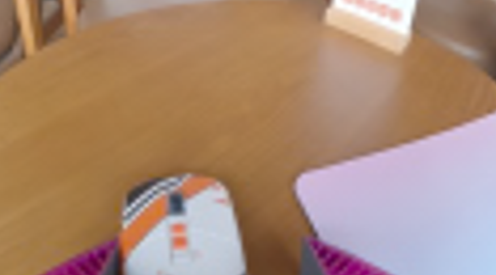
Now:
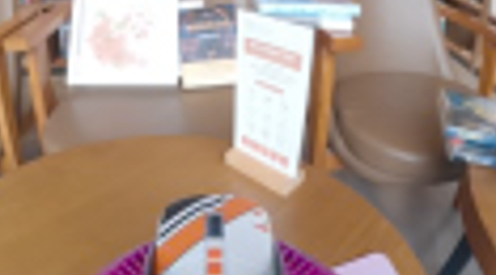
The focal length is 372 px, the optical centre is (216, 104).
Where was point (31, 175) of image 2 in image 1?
[87, 40]
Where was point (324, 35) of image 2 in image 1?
out of view
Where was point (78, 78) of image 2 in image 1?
out of view
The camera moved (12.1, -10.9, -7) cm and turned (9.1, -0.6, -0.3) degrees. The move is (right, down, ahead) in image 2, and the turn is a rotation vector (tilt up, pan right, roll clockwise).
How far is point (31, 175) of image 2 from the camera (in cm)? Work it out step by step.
Same point in image 1: (87, 40)
Lens distortion: too large to triangulate
Depth by eye ~ 47.2 cm
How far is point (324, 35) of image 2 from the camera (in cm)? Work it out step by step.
Same point in image 1: out of view, so can't triangulate
Depth by eye ~ 71.4 cm
